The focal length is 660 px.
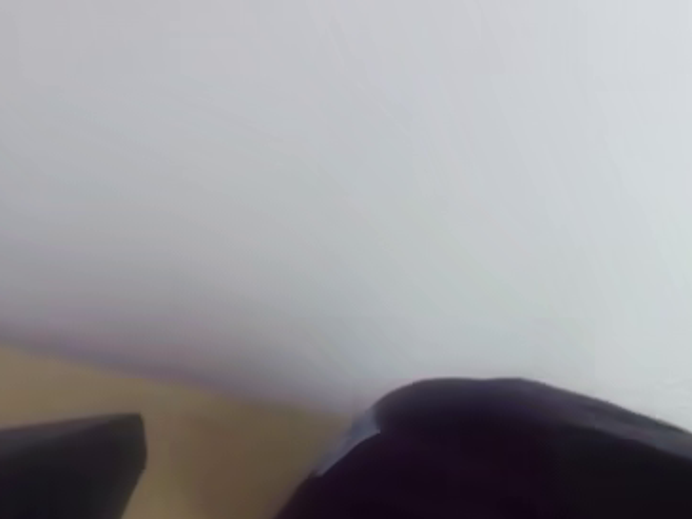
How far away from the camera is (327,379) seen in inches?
25.22

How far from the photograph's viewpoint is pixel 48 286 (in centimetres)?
59.4

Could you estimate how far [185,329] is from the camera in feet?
2.021

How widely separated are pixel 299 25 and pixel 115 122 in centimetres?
17.7

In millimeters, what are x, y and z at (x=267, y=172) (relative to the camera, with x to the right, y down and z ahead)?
(-67, -74, 548)

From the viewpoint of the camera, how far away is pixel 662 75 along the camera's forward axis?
504 millimetres

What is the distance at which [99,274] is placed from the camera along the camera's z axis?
1.934 feet

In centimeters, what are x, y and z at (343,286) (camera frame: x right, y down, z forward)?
(-0.3, 2.4, 59.5)

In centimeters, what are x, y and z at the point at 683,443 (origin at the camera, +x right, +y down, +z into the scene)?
(4.3, 2.4, 7.4)

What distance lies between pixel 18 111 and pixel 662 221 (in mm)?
599

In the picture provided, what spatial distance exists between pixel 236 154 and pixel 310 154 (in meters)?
0.062

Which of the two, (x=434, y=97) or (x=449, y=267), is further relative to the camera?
(x=449, y=267)

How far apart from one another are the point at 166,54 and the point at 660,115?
42.6 centimetres

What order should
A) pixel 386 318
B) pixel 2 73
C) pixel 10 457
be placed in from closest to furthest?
pixel 10 457, pixel 2 73, pixel 386 318

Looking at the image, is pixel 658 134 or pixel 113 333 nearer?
pixel 658 134

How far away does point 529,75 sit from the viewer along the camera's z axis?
1.672ft

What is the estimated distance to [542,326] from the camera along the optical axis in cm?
61.5

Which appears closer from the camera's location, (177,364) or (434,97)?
(434,97)

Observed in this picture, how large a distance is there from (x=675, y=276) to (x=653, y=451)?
59.1 centimetres

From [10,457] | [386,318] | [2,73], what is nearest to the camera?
[10,457]

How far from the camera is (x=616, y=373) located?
0.643 metres

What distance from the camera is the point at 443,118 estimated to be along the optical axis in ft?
1.730
